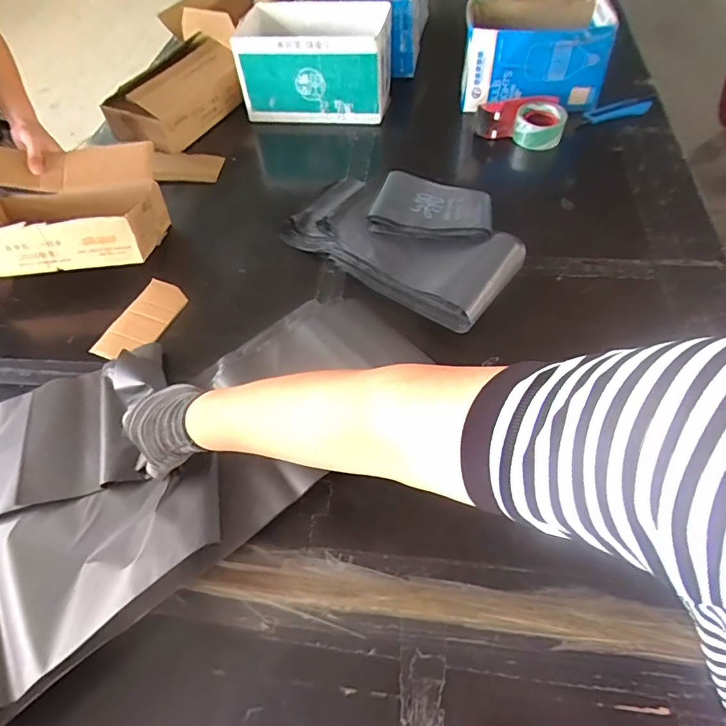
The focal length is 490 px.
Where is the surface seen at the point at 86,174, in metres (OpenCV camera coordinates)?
(-0.507, -0.346, 0.892)

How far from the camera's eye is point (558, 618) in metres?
0.482

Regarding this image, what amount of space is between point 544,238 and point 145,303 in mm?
706

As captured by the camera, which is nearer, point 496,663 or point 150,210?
point 496,663

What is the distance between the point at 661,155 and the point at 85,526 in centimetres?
109.1

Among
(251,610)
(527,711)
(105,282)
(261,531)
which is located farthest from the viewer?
(105,282)

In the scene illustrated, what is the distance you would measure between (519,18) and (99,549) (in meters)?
1.399

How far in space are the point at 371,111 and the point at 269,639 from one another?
103.0cm

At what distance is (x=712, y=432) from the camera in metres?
0.209

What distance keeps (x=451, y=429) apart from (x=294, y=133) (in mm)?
1025

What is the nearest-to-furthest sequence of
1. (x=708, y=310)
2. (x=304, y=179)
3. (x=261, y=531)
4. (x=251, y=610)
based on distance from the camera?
(x=251, y=610)
(x=261, y=531)
(x=708, y=310)
(x=304, y=179)

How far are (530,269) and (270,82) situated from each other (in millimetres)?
731

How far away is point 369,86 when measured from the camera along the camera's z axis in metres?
1.047

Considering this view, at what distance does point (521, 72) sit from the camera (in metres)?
1.022

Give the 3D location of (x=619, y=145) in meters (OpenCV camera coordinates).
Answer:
(0.499, -0.423, 0.948)

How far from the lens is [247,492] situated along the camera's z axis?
55.4 centimetres

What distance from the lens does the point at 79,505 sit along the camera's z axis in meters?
0.555

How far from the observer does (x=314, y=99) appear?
1.084 meters

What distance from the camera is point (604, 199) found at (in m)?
0.874

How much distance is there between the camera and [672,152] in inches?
36.08

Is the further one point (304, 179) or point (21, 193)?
point (304, 179)

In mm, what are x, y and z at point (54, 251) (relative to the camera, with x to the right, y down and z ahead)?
(-484, -174, 763)

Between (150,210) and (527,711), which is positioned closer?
(527,711)
